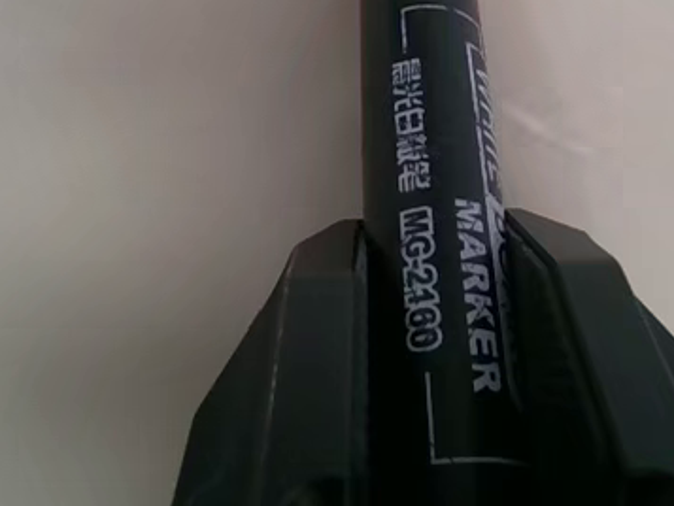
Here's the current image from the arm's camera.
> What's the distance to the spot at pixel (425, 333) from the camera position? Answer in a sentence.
The distance from the camera to the spot at pixel (425, 333) is 7.6 centimetres.
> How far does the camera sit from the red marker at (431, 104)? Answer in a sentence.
From the lens, the red marker at (431, 104) is about 8.8 centimetres away.
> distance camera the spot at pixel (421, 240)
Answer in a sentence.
The distance between the lens and the spot at pixel (421, 240) is 8.1 centimetres.
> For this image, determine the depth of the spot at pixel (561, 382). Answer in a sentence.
Measured from the camera, the spot at pixel (561, 382) is 6.5 centimetres away.
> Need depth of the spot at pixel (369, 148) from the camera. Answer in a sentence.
The z-distance from the camera to the spot at pixel (369, 148) is 9.1 centimetres.
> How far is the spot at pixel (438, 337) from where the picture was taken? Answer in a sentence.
The image puts the spot at pixel (438, 337) at a depth of 7.6 centimetres.
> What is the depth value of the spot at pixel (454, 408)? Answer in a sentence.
The spot at pixel (454, 408) sits 7.3 centimetres from the camera.
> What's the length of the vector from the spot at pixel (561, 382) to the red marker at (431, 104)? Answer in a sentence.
The spot at pixel (561, 382) and the red marker at (431, 104) sit about 3.8 centimetres from each other.
